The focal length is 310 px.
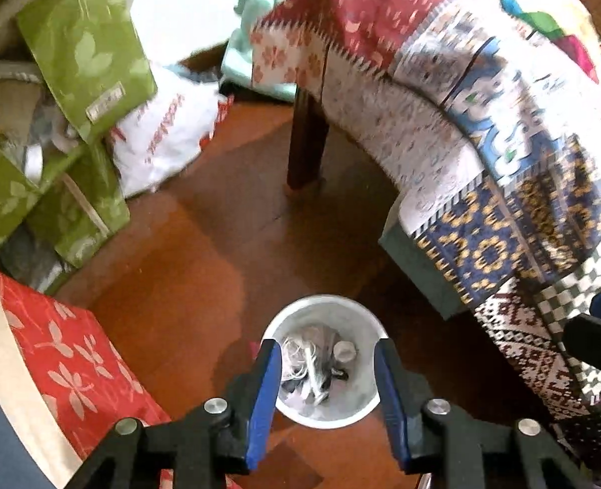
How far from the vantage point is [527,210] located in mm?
259

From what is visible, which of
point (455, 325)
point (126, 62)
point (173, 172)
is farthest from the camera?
point (173, 172)

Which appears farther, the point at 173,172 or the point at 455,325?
the point at 173,172

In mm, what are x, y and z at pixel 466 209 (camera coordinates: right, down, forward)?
(162, -37, 271)

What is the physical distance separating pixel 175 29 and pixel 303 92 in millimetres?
598

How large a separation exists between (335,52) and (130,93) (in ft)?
0.90

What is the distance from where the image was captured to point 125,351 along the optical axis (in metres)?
0.54

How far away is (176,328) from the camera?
0.57 meters

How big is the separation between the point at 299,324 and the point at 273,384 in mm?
434

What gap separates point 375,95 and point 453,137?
0.11m

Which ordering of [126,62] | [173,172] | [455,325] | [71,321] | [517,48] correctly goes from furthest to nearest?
[173,172], [455,325], [71,321], [126,62], [517,48]

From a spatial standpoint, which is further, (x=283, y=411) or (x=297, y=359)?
(x=297, y=359)

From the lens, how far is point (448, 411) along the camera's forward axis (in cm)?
6.6

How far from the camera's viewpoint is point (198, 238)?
2.137ft

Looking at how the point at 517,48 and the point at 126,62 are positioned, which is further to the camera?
the point at 126,62

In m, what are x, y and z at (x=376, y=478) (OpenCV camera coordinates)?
(0.146, 0.476, 0.479)

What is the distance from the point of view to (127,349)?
0.55m

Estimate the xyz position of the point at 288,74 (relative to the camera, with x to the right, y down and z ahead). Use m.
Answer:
(-0.023, -0.256, 0.411)

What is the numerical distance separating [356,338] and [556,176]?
0.39m

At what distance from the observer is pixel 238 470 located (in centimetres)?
6.1

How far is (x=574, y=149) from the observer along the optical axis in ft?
0.73

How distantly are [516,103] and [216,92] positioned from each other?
2.156 feet

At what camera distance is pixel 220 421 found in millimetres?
69
